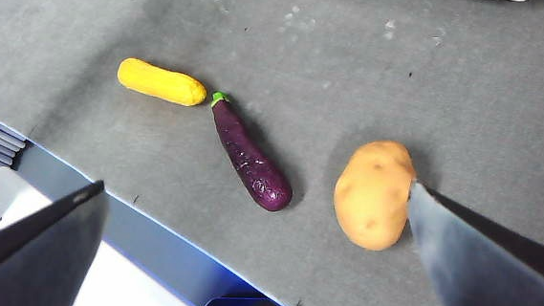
Which horizontal direction does the purple aubergine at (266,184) take toward the potato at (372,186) in this image, right or left?
Right
Assess: does a 4 in forward motion of the gripper take the fingertips past the purple aubergine?
No
